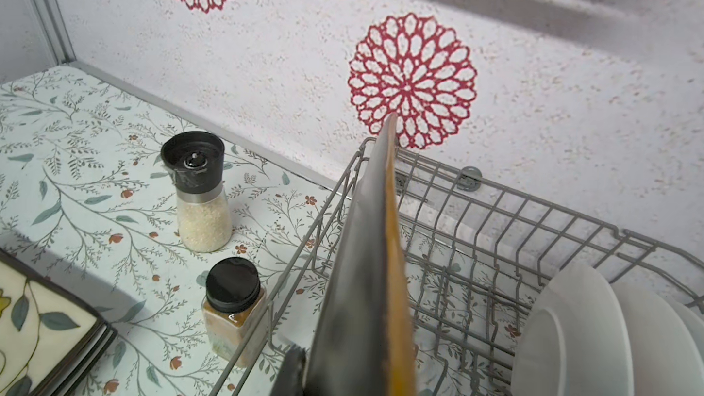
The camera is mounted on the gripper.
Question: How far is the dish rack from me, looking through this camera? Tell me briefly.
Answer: 46.9 centimeters, roughly.

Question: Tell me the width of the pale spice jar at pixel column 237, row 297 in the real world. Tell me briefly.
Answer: About 5.4 centimeters, judging by the image.

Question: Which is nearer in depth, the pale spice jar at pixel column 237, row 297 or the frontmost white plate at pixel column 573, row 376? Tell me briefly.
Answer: The frontmost white plate.

